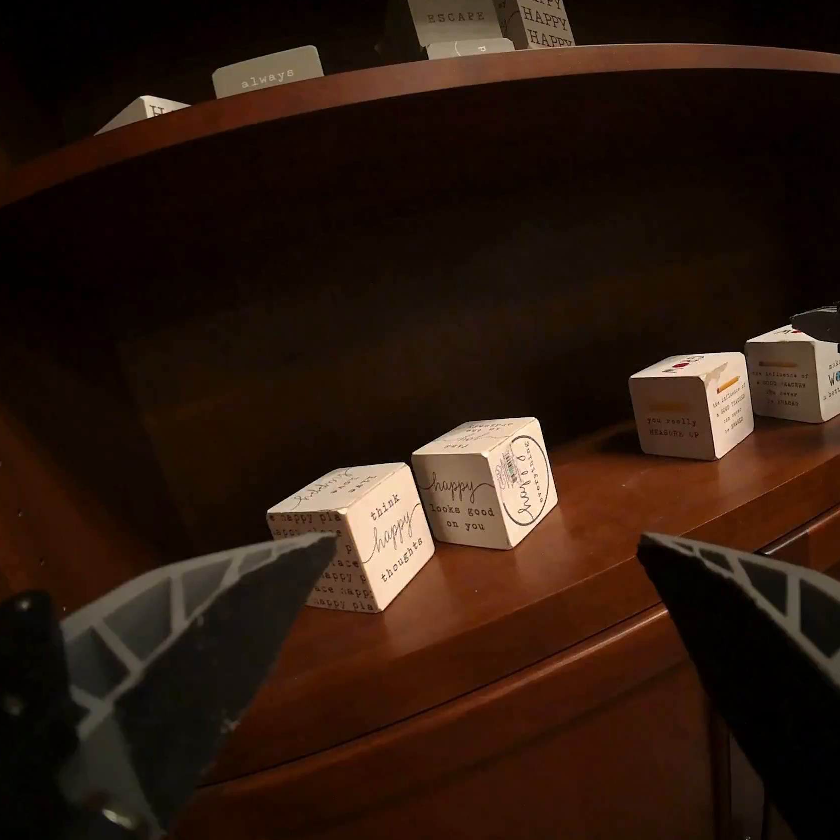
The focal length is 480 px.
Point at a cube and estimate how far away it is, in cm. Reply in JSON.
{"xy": [371, 506], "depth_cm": 31.6}
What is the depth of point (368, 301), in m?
0.512
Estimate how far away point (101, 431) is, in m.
0.373
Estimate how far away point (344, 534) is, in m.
0.299
